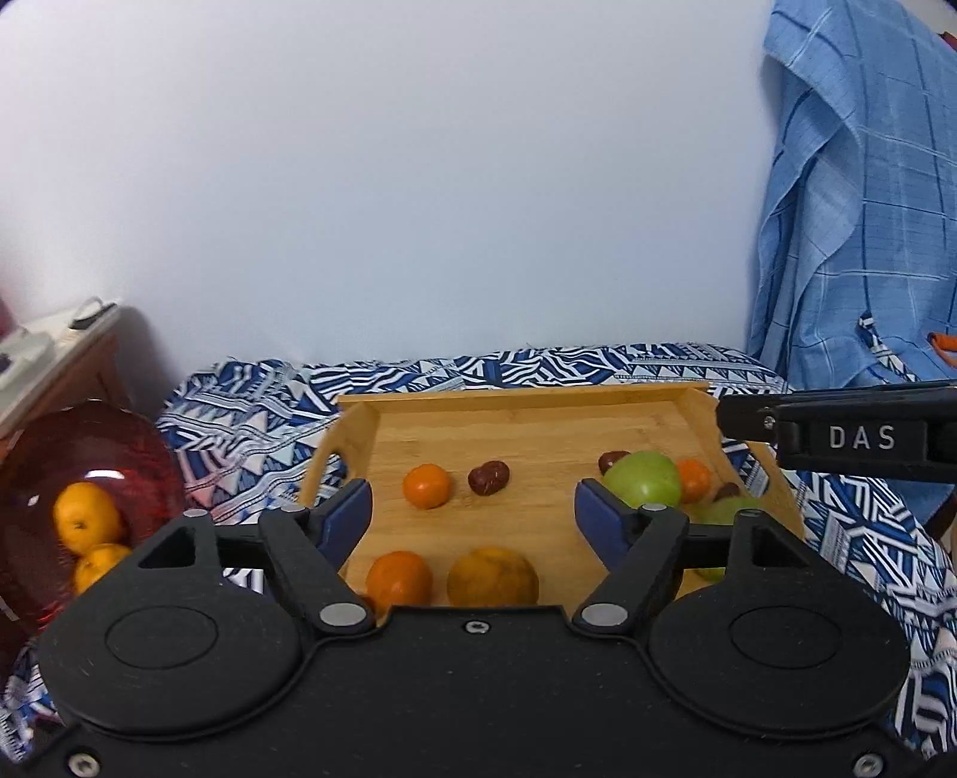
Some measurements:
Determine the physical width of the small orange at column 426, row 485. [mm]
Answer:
It measures about 36 millimeters.
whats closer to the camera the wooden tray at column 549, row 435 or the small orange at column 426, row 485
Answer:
The small orange is closest.
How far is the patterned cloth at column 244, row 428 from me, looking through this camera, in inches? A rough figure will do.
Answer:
Approximately 16 inches.
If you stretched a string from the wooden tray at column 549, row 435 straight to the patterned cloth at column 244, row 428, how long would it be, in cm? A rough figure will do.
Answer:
The distance is about 31 centimeters.
